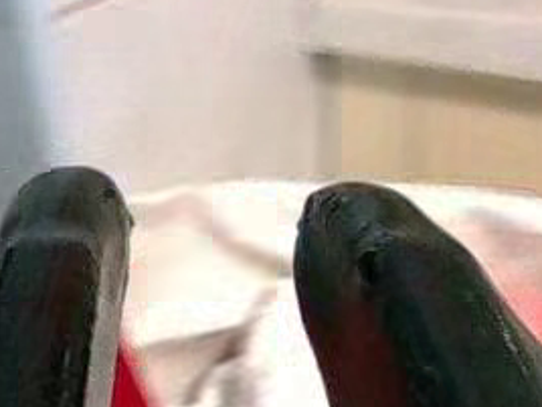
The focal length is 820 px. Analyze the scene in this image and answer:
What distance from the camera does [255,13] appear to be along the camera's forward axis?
460 millimetres

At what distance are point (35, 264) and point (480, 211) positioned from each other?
35.7cm

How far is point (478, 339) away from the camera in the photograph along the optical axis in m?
0.070

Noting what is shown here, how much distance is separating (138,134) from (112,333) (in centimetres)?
32.9

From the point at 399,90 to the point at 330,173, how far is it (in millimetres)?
77

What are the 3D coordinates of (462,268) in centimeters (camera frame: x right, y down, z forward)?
(1.7, 0.6, 7.9)

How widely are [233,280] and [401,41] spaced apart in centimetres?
21.5

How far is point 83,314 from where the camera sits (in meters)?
0.069

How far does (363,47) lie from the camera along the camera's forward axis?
537mm

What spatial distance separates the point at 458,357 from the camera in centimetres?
6.8

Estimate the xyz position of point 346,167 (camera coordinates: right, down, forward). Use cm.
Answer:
(5.2, -2.7, 59.3)

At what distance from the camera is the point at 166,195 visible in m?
0.395

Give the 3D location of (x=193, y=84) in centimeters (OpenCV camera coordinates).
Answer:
(-4.2, -6.3, 42.7)

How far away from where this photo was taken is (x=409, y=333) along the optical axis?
0.233 ft

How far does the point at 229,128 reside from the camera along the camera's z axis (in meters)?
0.467

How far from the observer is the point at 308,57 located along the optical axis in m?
0.521
